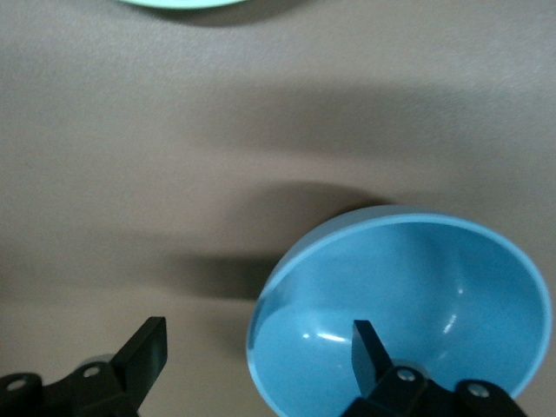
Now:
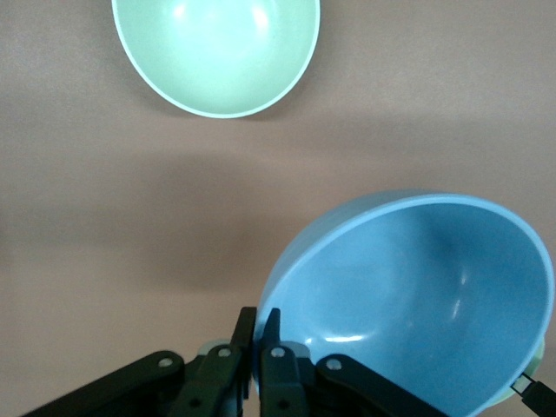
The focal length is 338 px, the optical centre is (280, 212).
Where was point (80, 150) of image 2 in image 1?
[535, 102]
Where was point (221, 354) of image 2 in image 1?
on the gripper
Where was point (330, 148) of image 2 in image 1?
out of view
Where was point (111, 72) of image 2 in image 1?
out of view
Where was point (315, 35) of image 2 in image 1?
out of view
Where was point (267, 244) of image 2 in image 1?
out of view
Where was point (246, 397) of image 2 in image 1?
on the gripper
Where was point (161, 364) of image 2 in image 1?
on the gripper
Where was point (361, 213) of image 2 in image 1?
moved
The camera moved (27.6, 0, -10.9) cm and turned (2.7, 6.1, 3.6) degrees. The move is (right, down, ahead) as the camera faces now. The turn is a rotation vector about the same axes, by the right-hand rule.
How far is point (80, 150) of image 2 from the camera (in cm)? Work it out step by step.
In image 1: (535, 102)
Lens distortion: small
With the camera's turn undone = (535, 102) rotated by (-2.7, -6.1, -3.6) degrees = (473, 113)
Parallax in x = 473 − 80 = 393 px
Pixels from centre = 473 − 280 = 193 px
Depth = (focal length × move right − pixels from centre × move ahead) ÷ parallax = (338 × 27.6 − 193 × (-10.9)) ÷ 393 = (9328.8 − (-2103.7)) ÷ 393 = 11432.5 ÷ 393 = 29.1 cm
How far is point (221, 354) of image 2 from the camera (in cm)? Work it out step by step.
In image 1: it moves with the camera, so can't triangulate
Estimated depth ≈ 11.8 cm
